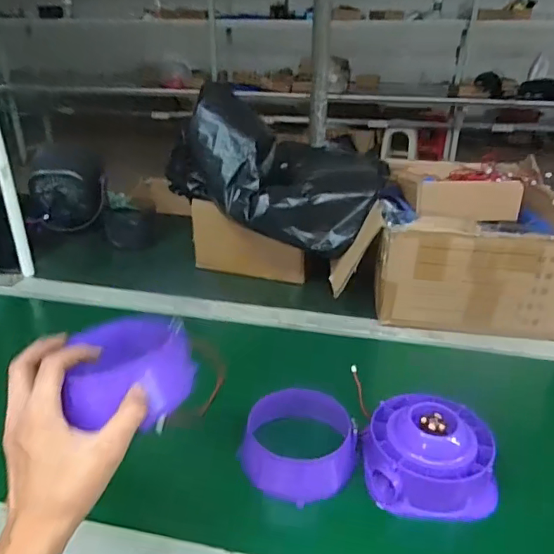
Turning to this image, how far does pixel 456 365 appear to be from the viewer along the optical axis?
0.82m

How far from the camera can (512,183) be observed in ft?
2.80

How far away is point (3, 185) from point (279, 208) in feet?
1.58

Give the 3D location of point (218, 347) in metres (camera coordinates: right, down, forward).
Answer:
(-0.093, 0.113, 0.809)

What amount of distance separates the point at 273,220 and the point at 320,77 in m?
1.69

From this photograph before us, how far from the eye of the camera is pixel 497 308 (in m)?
0.76

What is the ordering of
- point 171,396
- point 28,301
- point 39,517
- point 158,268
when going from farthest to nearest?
1. point 158,268
2. point 28,301
3. point 171,396
4. point 39,517

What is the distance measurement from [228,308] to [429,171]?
0.50 meters

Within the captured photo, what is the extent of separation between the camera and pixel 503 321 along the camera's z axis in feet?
2.52

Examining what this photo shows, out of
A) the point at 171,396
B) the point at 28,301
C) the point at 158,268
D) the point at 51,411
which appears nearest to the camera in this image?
the point at 51,411

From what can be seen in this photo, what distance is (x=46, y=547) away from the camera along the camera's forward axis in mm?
327

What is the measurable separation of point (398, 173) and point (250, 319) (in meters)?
0.44

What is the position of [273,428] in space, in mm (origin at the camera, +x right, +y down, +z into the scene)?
(-4, 172, 576)

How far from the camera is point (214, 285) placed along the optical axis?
105.0 centimetres

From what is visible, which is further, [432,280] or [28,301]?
[28,301]

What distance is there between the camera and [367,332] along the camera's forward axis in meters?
0.81

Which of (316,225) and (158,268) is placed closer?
(316,225)

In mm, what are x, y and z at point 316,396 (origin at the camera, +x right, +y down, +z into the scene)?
(45, 140, 591)

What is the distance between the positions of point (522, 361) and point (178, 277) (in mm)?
668

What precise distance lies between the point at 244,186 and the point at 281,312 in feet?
0.70

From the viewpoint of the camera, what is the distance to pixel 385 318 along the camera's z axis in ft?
2.62

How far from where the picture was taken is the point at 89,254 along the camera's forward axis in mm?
1095

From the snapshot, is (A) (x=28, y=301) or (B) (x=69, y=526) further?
(A) (x=28, y=301)
